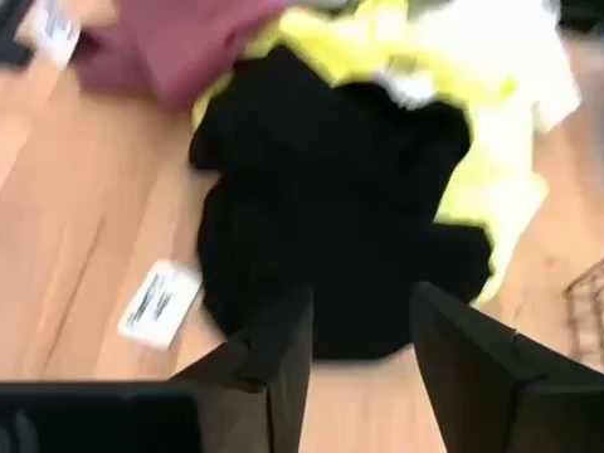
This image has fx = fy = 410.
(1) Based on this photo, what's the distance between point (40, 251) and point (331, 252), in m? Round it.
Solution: 0.19 m
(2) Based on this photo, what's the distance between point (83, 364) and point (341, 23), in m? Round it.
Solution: 0.28 m
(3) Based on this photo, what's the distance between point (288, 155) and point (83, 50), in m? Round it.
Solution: 0.21 m
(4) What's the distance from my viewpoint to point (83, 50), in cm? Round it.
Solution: 32 cm
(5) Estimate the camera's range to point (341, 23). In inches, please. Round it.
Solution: 11 in
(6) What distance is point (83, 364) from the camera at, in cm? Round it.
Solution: 25 cm
